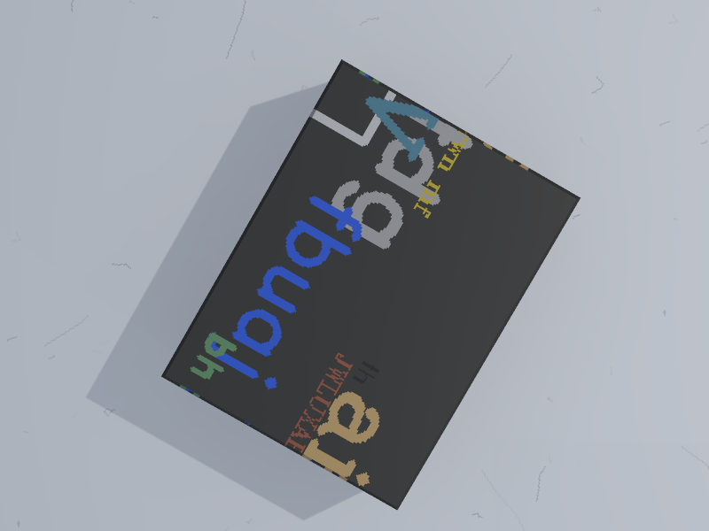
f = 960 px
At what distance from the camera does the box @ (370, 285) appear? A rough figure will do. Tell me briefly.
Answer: The box @ (370, 285) sits 22 cm from the camera.
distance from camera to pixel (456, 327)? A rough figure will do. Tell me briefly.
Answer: Pixel (456, 327) is at a depth of 22 cm.
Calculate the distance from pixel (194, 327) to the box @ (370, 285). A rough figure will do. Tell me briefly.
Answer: Pixel (194, 327) and the box @ (370, 285) sit about 4 cm from each other.
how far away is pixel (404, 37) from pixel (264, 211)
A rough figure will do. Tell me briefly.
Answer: The vector from pixel (264, 211) to pixel (404, 37) has a length of 6 cm.
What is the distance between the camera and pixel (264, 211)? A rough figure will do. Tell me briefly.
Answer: The depth of pixel (264, 211) is 22 cm.
